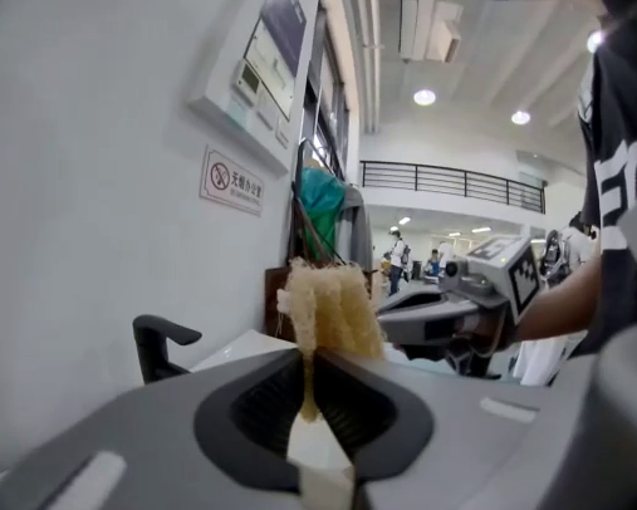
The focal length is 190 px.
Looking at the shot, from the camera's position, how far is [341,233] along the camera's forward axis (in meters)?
0.852

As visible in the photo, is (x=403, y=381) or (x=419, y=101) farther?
(x=419, y=101)

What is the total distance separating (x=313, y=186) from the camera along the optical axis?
80.1 cm

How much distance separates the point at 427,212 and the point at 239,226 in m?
3.911

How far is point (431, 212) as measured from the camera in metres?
3.461

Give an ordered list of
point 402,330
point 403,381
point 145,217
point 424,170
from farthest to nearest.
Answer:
point 424,170 → point 145,217 → point 402,330 → point 403,381

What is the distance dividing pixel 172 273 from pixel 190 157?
230mm

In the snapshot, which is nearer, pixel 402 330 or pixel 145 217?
pixel 402 330

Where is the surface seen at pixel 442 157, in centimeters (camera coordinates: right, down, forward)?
(264.5, -204.4, 344.1)

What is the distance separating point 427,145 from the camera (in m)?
3.526

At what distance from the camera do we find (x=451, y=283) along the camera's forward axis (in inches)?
7.43

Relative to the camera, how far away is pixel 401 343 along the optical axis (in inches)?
6.21

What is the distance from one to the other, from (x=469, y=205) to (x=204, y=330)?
4.410 metres

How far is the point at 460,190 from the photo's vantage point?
3.315 meters

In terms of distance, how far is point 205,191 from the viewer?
0.357 metres

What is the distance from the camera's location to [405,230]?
4343mm

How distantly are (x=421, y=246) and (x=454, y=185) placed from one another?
153.4 centimetres

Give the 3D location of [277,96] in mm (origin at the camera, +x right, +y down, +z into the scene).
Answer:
(-119, -499, 486)

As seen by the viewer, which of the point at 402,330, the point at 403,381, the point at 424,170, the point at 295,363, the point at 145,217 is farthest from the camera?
the point at 424,170

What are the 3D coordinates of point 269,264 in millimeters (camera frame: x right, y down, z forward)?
(-178, 34, 672)

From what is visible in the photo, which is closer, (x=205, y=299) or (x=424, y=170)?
(x=205, y=299)

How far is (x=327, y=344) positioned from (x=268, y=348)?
428mm

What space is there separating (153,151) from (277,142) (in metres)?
0.385
